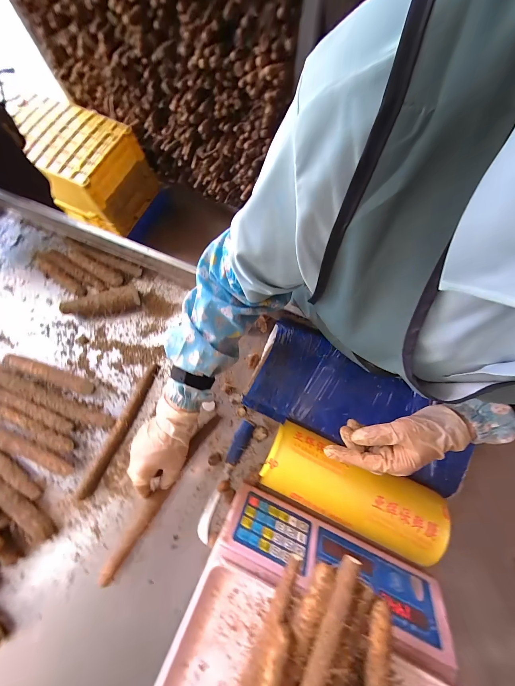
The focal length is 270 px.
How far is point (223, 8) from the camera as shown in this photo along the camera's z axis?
0.768m

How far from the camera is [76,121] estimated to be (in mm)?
1350

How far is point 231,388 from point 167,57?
1.300 m

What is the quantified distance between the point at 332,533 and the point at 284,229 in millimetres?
452

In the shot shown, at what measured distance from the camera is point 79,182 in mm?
1297

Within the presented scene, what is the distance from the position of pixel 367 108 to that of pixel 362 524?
451 millimetres

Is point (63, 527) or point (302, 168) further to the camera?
point (63, 527)

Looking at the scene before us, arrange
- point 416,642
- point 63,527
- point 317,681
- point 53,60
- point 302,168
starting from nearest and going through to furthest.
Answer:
point 302,168 < point 317,681 < point 416,642 < point 63,527 < point 53,60

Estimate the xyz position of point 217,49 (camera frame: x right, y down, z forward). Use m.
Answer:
(-0.133, -0.967, 0.881)

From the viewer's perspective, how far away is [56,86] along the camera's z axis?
1.526m

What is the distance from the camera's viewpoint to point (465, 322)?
191mm

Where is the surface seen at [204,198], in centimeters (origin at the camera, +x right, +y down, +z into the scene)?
(-28.7, -78.1, 144.4)

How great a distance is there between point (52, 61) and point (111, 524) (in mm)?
2115

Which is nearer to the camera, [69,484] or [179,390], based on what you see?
[179,390]

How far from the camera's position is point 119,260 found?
571 millimetres

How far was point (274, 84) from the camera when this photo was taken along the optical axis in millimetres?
844

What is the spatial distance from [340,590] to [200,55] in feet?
4.836

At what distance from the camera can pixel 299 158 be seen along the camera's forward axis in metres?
0.165

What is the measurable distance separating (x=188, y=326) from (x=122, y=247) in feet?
0.958

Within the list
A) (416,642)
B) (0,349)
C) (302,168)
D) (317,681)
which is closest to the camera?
(302,168)

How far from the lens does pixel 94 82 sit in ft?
4.546

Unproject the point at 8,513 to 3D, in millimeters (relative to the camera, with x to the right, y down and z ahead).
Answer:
(-407, 279, 438)
